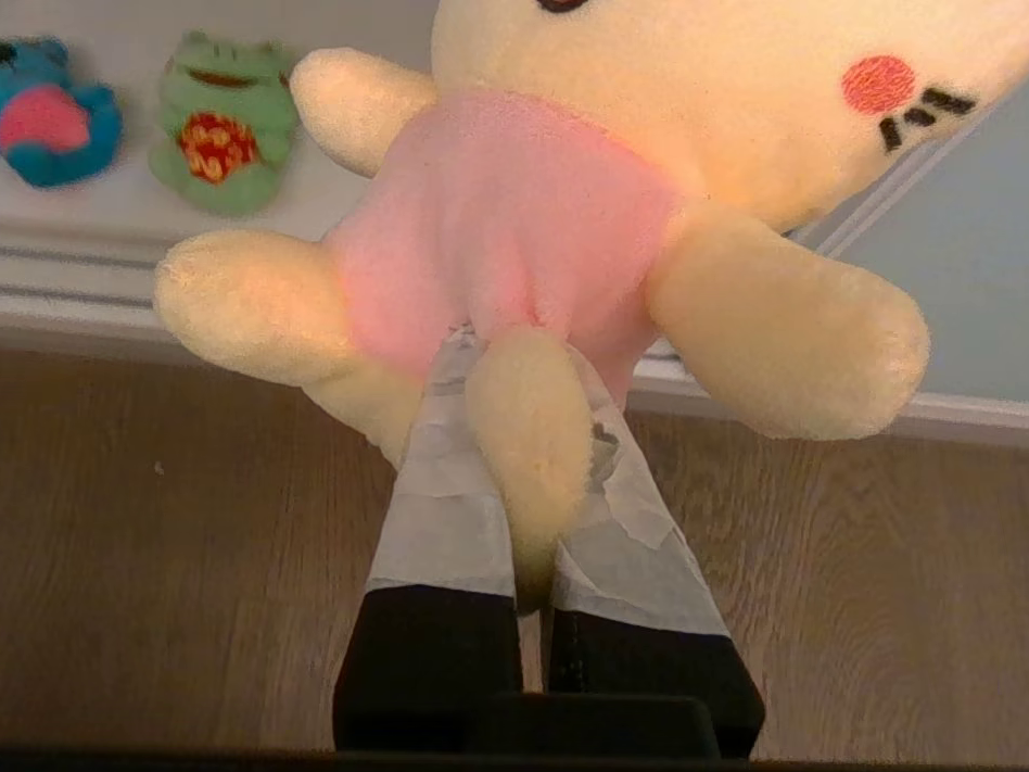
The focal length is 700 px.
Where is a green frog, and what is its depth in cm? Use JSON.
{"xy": [227, 112], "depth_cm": 62.9}
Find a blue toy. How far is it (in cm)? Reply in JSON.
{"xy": [34, 121], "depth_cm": 61.6}
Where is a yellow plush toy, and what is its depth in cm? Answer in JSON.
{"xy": [627, 134], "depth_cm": 12.3}
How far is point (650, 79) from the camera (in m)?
0.118
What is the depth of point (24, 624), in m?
0.615
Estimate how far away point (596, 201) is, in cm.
12.1
